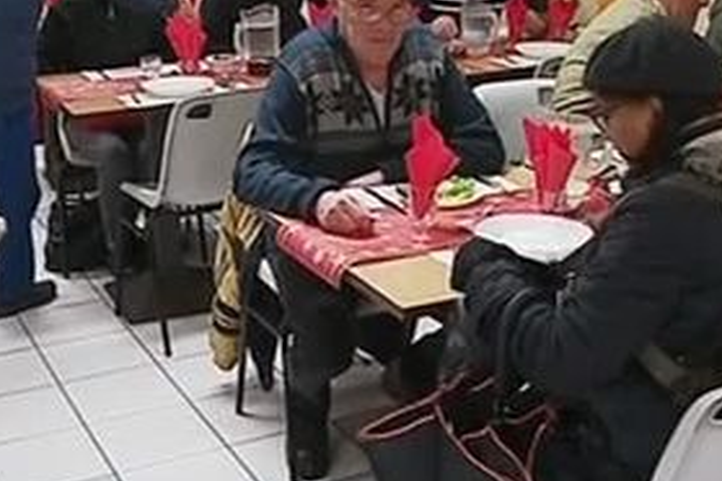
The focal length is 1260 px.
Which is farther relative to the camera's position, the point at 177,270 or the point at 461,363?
the point at 177,270

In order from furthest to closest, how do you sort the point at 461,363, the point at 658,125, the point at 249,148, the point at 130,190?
1. the point at 130,190
2. the point at 249,148
3. the point at 461,363
4. the point at 658,125

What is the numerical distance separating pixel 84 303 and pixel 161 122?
690 mm

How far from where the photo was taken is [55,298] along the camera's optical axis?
4.04 meters

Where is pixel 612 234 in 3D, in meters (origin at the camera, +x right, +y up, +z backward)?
(0.35, 0.01, -1.73)

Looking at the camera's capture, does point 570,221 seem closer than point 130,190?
Yes

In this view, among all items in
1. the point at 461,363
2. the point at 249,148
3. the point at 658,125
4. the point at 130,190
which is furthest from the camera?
the point at 130,190

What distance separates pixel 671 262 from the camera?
1679mm

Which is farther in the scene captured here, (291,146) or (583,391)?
(291,146)

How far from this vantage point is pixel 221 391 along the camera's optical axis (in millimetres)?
3376

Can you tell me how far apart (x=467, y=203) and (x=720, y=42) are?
51.5 inches

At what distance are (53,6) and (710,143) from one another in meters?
3.04

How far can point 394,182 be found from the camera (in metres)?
2.82

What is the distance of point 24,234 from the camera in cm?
388

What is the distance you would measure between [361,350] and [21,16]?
4.99ft

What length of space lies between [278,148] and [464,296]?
0.87 metres

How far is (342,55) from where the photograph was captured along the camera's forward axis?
278cm

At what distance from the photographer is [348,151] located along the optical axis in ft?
9.30

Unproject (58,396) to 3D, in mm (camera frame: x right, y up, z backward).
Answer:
(-800, -411, -3372)

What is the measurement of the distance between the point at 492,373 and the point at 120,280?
2128mm

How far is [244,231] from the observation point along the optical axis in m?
2.96

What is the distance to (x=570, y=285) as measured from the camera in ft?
5.96

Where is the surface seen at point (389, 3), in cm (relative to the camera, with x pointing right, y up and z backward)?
(6, 51, -268)
